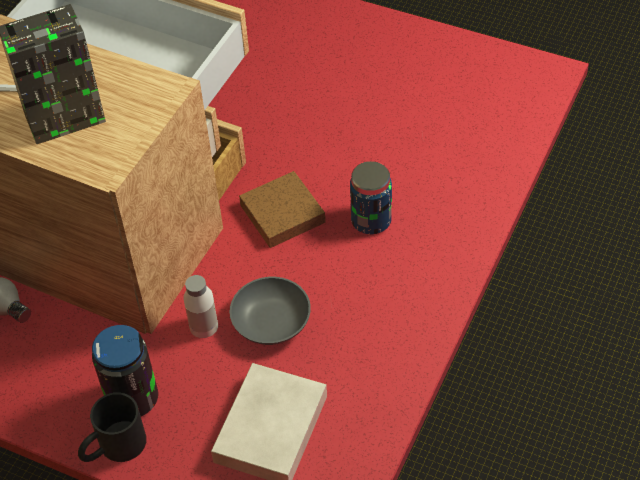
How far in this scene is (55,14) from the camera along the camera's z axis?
1691mm

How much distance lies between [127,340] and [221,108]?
599 millimetres

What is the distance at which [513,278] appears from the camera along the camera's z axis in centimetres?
276.9

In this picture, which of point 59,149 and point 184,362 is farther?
point 184,362

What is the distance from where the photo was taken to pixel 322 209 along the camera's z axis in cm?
208.7

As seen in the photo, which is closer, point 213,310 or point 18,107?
point 18,107

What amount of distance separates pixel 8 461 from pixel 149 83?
3.371 feet

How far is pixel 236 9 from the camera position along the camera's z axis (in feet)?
6.430

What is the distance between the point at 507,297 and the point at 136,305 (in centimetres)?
105.0

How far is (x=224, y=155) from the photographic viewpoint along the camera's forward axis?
208.5cm

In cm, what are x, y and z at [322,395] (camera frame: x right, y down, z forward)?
(0.4, 22.3, 187.1)

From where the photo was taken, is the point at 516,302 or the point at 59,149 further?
the point at 516,302

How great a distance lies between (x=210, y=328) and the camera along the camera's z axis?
196.3 centimetres

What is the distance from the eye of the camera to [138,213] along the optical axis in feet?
5.926

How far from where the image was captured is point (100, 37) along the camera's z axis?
6.752 feet

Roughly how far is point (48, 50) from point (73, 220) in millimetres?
265

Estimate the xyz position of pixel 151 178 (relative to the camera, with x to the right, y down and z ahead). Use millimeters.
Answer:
(-233, -85, 1807)
